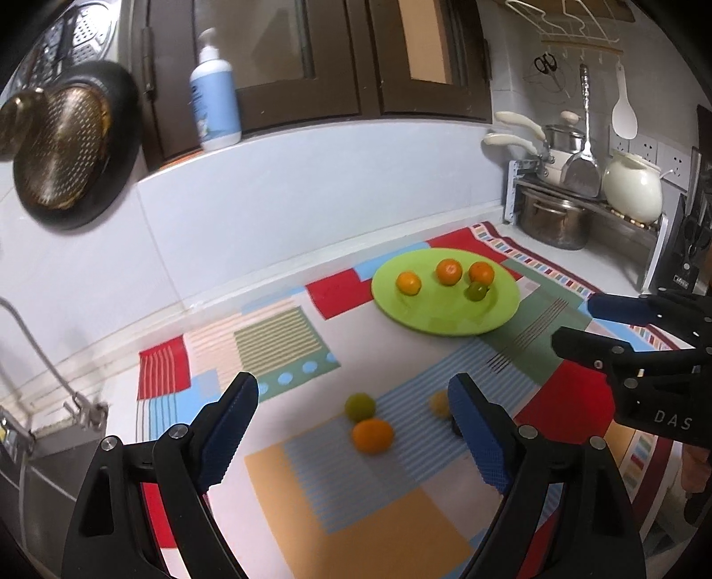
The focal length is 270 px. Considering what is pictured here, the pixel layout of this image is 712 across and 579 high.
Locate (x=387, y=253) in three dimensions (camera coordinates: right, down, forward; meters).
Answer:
(0.058, -0.082, 0.458)

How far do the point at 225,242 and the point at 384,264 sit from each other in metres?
0.240

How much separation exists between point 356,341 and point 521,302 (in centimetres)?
24.5

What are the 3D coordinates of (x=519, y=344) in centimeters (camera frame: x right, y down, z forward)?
(20.0, 5.1, 28.3)

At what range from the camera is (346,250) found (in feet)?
1.398

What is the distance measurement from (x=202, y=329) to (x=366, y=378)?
24.1 centimetres

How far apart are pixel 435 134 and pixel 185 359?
0.537 m

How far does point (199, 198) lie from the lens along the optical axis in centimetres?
28.9

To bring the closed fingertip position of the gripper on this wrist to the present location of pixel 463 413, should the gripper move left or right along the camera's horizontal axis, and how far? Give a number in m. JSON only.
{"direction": "right", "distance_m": 0.041}

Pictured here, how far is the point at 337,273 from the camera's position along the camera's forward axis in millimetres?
424

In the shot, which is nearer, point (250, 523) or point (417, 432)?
point (250, 523)

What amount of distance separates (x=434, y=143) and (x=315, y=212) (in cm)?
25.2

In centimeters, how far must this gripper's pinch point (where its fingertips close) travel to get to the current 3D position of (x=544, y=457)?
9.5

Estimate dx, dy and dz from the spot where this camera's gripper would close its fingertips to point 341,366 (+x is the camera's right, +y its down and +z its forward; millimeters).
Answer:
(-12, 36, 165)

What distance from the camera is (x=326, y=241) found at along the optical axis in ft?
1.357

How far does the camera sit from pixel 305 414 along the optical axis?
0.249 m

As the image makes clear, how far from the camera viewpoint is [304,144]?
321mm

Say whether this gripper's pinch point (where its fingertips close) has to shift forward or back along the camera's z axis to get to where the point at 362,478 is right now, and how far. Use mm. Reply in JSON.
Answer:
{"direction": "forward", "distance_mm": 61}

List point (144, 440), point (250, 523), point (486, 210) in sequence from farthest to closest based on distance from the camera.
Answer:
point (486, 210), point (144, 440), point (250, 523)

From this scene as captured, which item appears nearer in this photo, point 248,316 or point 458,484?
point 458,484

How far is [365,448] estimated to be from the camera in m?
0.198

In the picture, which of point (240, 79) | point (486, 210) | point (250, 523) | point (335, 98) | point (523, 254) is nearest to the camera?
point (250, 523)

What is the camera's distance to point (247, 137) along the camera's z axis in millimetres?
314

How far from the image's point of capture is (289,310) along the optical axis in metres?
0.382

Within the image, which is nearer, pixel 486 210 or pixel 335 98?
pixel 335 98

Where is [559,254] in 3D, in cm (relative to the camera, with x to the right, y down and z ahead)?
(43.2, -10.0, 44.9)

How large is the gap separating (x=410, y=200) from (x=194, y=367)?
0.431m
